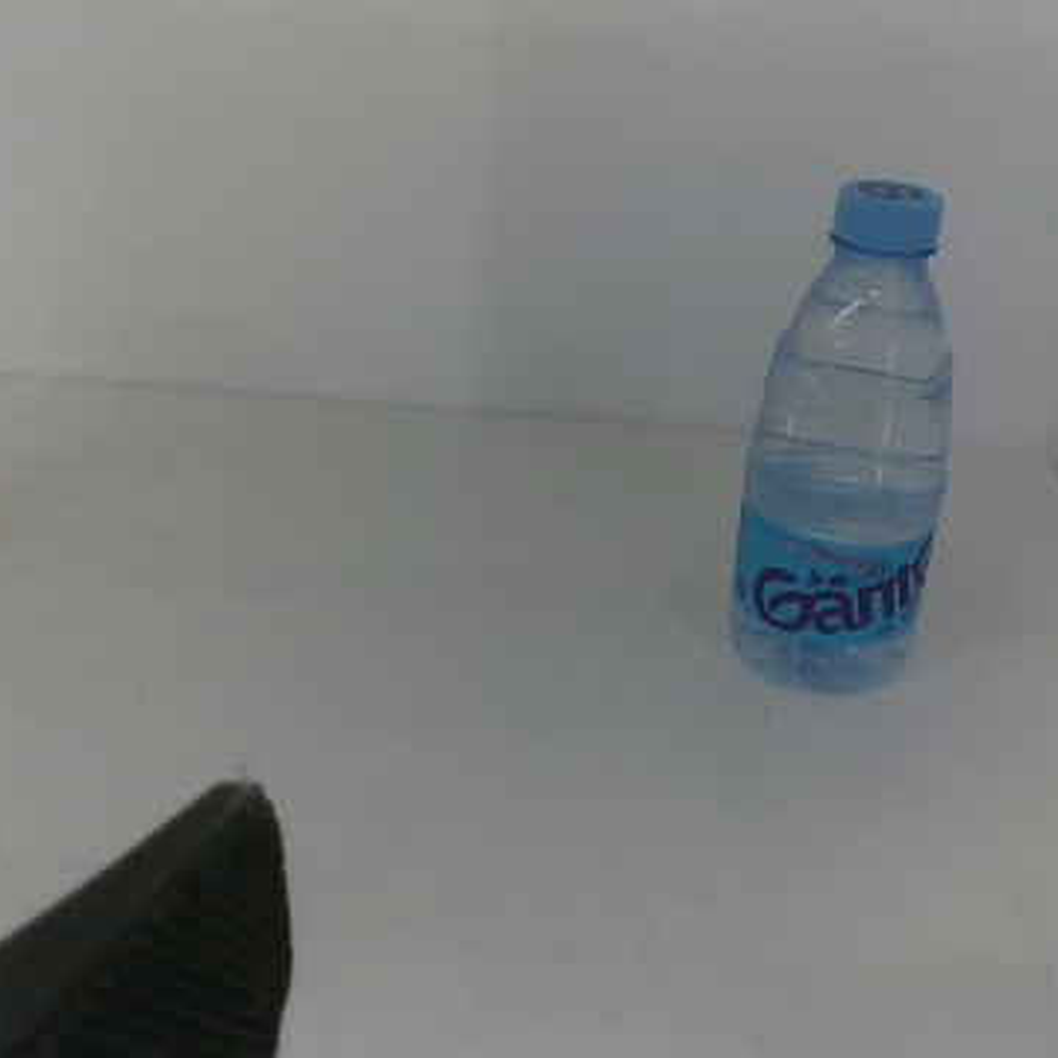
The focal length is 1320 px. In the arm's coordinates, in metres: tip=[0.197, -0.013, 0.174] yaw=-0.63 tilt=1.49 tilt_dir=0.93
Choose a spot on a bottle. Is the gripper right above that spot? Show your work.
Bottle: pixel (847, 454)
Going straight down, the gripper lands: below the picture
Offset right in the picture ≈ 0.068 m
Offset up in the picture ≈ 0.286 m
Picture right, in the arm's axes = (cos(yaw), sin(yaw)) = (cos(-0.63), sin(-0.63)) = (0.808, -0.589)
Picture up, in the arm's axes = (-sin(yaw), cos(yaw)) = (0.589, 0.808)
Move = offset right × picture right + offset up × picture up = 0.068 × (0.808, -0.589) + 0.286 × (0.589, 0.808) = (0.223, 0.191) m
New position = tip + move = (0.197, -0.013) + (0.223, 0.191) = (0.420, 0.178) m
Distance to move = √(0.223² + 0.191²) = 0.294 m
Lined up (within 0.02 m)? 0.294 ≥ 0.02, so no
